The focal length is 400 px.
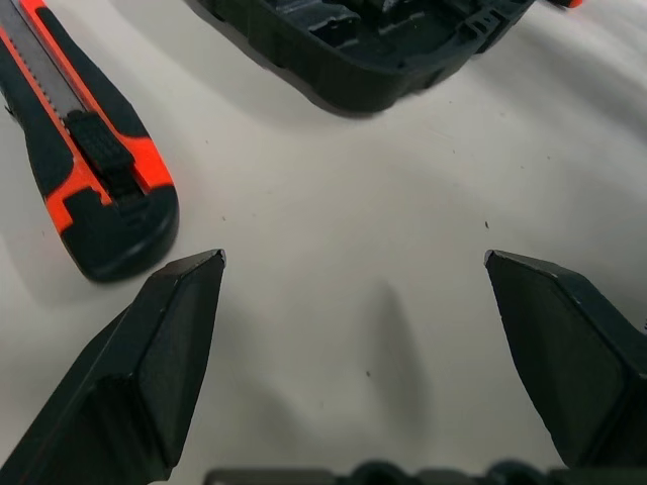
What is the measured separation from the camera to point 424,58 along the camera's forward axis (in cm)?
19.7

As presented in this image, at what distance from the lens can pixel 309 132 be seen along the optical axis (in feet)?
0.596

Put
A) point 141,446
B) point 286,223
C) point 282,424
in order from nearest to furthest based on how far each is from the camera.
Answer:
point 141,446
point 282,424
point 286,223

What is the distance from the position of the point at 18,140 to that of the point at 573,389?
18.3cm

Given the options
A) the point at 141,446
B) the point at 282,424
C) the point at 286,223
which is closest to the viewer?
the point at 141,446

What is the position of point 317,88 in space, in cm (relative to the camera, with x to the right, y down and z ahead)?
(-0.3, -7.2, 18.4)

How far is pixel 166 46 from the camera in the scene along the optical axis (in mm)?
182

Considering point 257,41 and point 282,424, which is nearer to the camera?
point 282,424

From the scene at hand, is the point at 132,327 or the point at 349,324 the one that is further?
the point at 349,324

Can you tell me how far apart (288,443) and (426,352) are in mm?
57

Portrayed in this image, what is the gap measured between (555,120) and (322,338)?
21.7 cm

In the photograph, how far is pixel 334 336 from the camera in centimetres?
13.6

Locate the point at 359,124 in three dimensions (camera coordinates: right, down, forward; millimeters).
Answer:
(17, -59, 195)

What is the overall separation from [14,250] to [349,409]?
117 millimetres

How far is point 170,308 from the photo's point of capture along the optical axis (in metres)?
0.069

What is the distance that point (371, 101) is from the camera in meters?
0.185

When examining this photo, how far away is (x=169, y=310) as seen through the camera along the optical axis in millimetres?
68

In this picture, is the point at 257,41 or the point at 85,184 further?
the point at 257,41

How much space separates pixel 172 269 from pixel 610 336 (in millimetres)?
80

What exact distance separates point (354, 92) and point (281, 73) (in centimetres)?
4.2

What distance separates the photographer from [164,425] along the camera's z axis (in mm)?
66

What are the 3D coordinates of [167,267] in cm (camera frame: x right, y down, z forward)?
(-3.3, 0.5, 8.4)

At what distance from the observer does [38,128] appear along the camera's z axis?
0.133 metres
